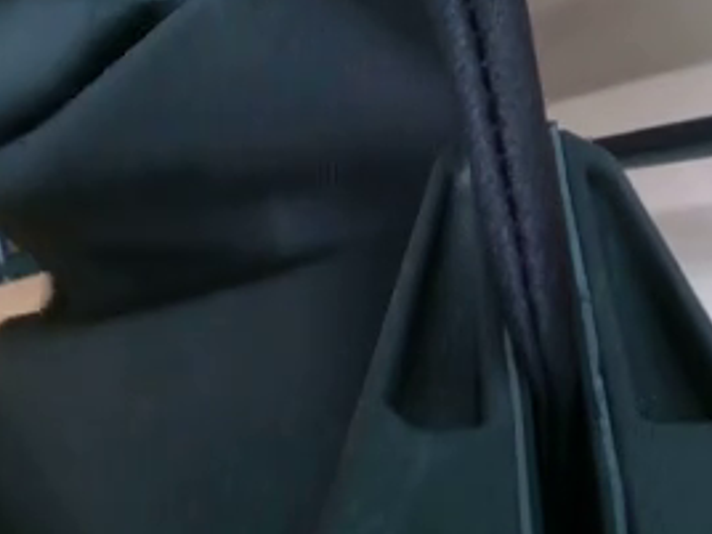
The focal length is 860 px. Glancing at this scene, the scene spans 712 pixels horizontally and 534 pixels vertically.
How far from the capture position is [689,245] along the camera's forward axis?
71.0 centimetres

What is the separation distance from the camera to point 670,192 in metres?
0.707

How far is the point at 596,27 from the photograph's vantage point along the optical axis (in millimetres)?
718

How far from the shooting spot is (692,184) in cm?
68.7
